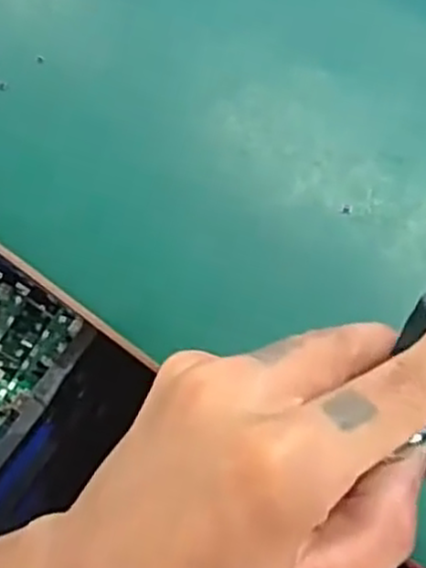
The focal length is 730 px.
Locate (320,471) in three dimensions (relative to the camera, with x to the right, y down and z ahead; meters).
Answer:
(0.026, 0.044, 0.184)

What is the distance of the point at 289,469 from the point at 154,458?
4.0 centimetres

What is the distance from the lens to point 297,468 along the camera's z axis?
7.14 inches

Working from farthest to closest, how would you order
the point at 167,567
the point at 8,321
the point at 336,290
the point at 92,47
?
the point at 8,321
the point at 92,47
the point at 336,290
the point at 167,567

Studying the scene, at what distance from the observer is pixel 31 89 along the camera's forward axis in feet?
1.312

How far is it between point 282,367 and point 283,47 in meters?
0.261

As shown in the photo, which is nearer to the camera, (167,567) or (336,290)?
(167,567)

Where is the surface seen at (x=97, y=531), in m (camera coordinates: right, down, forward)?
(-0.032, 0.066, 0.210)

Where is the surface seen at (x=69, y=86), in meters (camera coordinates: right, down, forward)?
(-0.082, -0.113, 0.401)

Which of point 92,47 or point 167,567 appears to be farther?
point 92,47

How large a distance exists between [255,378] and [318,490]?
33 millimetres

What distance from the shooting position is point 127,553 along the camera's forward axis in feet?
0.657

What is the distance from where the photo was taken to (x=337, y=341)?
0.738ft

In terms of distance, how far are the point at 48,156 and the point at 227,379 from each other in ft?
0.767

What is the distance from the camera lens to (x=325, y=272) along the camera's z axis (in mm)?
372

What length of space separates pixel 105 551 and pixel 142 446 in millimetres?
28

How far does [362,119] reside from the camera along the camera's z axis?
39.4 centimetres

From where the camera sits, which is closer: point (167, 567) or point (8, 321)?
point (167, 567)

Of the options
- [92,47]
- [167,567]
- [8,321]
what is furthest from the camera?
[8,321]

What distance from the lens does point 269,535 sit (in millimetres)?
184

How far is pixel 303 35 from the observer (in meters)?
0.415

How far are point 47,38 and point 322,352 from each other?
28.0 centimetres

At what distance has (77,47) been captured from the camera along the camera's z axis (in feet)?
1.333
